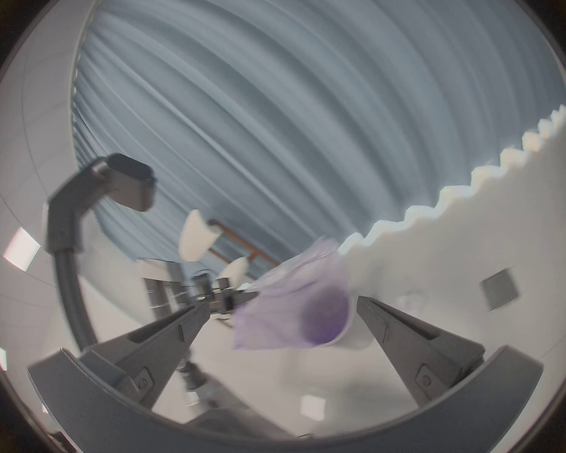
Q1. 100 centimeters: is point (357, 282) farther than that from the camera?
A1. No

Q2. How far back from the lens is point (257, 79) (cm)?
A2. Maybe 47.9 centimeters.

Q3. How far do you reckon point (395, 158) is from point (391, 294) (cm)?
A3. 54.5 centimeters

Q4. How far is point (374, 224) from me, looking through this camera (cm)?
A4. Looks like 81.2 centimeters.

